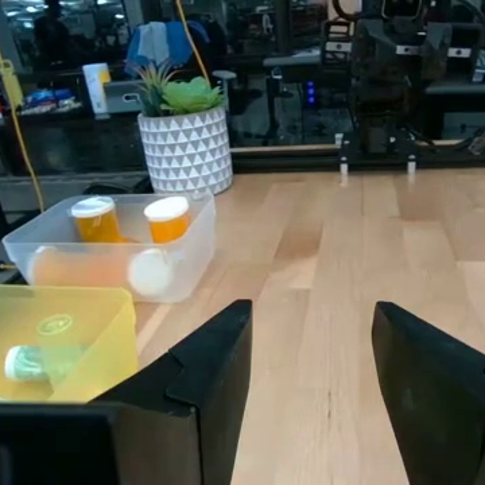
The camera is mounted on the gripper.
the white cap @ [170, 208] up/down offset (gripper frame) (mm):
62 down
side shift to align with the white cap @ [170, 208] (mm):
120 to the left
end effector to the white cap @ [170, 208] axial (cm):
34.3
